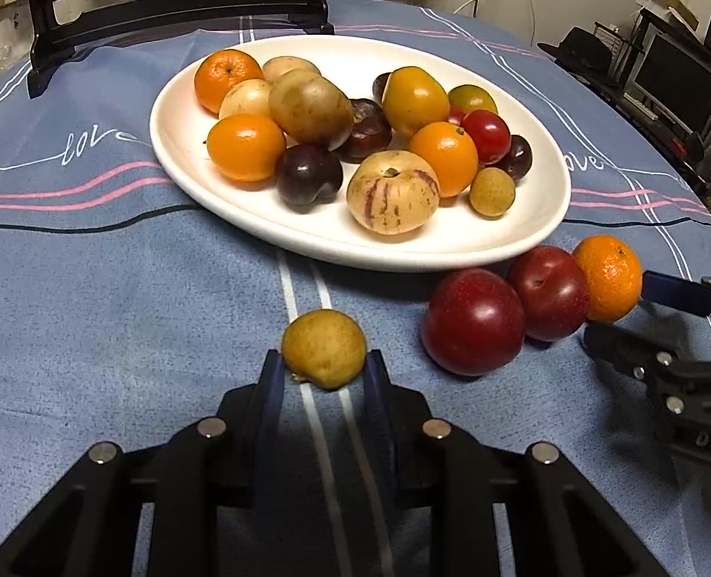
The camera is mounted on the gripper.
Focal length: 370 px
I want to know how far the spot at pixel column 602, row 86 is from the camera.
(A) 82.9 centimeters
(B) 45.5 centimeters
A
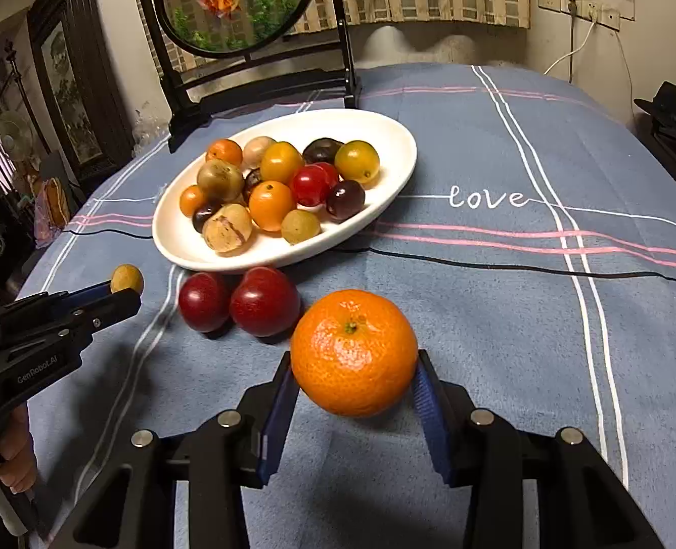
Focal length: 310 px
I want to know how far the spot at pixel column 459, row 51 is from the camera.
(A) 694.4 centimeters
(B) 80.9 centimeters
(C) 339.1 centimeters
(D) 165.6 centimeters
B
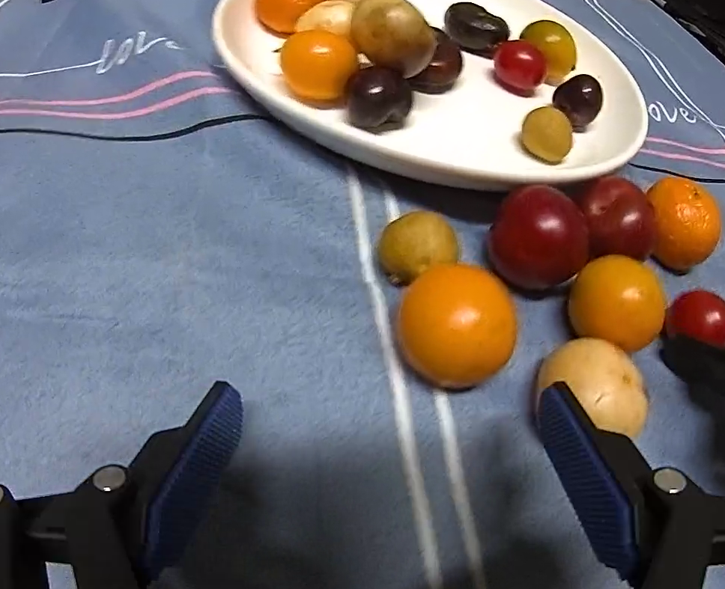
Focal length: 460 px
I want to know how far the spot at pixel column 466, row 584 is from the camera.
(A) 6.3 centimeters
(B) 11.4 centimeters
B
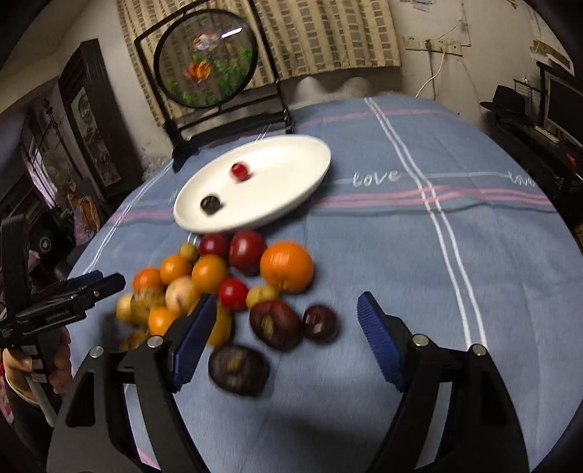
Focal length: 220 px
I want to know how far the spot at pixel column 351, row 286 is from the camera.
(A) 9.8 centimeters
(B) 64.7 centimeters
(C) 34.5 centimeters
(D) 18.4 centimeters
D
